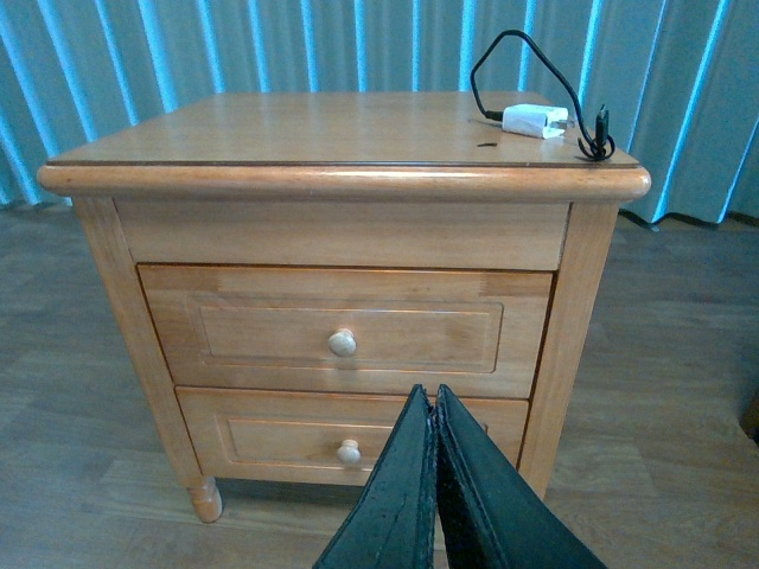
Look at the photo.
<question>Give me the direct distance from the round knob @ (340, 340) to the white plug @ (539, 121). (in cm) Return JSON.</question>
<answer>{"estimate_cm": 26.2}</answer>
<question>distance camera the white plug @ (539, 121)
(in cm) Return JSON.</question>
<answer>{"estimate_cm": 41.3}</answer>
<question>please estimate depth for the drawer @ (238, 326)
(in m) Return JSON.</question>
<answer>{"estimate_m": 0.454}</answer>
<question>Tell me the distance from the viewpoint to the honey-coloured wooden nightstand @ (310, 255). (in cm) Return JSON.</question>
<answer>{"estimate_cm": 40.7}</answer>
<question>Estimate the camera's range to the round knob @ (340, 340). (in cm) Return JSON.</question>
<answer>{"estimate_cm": 43.0}</answer>
